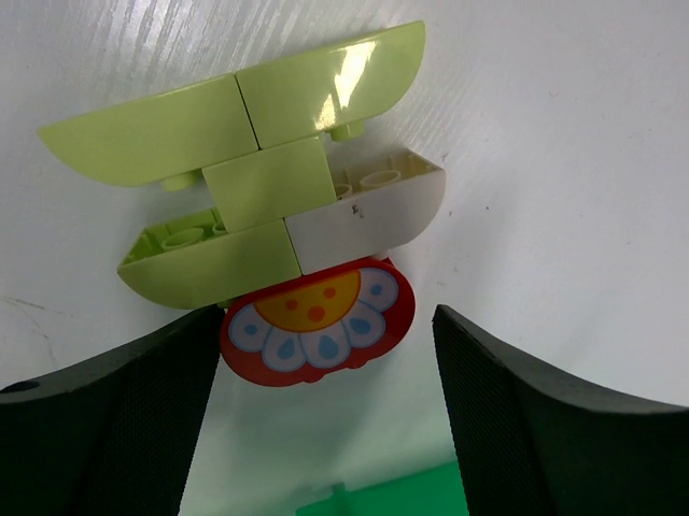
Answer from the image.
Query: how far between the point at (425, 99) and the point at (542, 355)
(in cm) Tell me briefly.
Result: The distance from the point at (425, 99) to the point at (542, 355) is 13.4 cm.
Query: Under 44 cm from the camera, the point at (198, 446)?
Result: yes
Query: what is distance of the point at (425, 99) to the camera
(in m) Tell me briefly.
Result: From the viewpoint of this photo, the point at (425, 99) is 0.139 m away.
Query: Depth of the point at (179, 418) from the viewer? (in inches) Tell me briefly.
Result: The distance between the lens and the point at (179, 418) is 4.4 in.
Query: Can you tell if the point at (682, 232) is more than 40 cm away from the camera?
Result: no
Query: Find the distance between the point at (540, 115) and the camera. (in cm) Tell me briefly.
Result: The distance between the lens and the point at (540, 115) is 14.9 cm.
